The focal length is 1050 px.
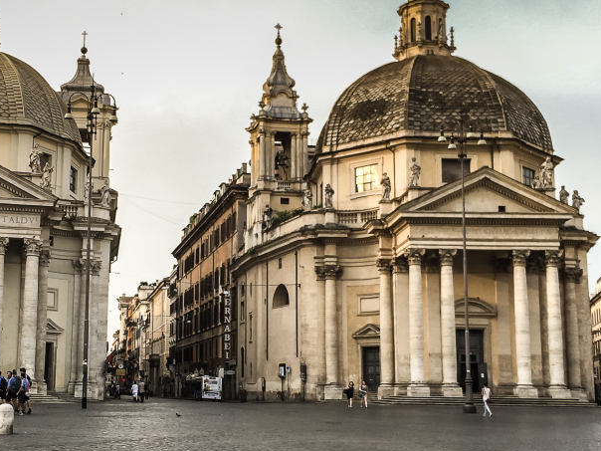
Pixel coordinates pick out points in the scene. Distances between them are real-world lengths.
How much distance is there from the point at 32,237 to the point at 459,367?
2219 centimetres

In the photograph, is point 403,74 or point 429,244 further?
point 403,74

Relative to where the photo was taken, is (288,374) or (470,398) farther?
(288,374)

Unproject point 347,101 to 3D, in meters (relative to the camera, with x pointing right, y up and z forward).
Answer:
(2.76, 7.28, 61.44)

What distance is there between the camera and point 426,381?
50523mm

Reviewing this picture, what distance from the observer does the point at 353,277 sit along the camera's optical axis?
56.9 m

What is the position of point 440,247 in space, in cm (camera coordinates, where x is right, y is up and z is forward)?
(664, -104, 5052)

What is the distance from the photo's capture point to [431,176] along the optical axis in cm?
5700

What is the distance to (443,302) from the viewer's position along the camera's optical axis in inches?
1966

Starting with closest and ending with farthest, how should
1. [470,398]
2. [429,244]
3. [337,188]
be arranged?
[470,398], [429,244], [337,188]

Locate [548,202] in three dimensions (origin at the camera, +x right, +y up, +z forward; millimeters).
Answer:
(11924, 1111, 51374)

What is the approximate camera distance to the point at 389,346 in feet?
174

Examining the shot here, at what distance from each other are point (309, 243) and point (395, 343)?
25.6ft

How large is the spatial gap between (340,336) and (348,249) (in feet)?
15.4

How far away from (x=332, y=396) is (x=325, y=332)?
11.4 feet

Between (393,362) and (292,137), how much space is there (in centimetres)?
2038

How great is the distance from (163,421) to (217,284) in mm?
47849

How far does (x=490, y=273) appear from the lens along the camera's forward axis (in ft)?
177

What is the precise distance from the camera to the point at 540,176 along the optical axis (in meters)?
58.5

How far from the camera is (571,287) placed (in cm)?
5546

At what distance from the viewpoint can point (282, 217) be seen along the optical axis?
62.6m

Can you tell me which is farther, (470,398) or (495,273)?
(495,273)

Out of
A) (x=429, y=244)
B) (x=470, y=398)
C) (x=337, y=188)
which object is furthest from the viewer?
(x=337, y=188)
